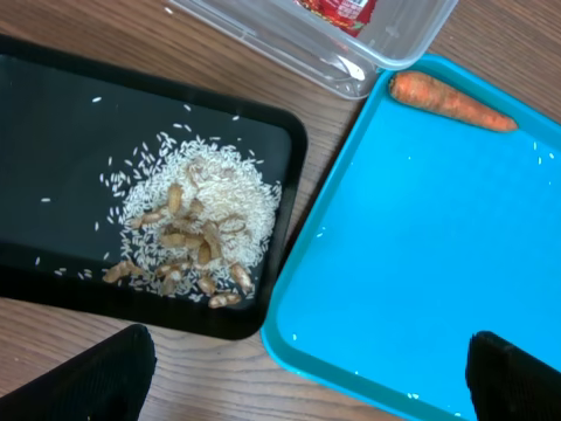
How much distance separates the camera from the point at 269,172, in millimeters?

About 327 mm

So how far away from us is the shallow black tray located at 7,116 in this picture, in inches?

About 12.5 in

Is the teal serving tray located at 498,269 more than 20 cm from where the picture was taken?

Yes

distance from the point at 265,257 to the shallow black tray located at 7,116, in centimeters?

About 23.5 cm

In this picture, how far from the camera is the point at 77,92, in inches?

About 12.5 in

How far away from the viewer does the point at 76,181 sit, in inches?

About 12.8 in

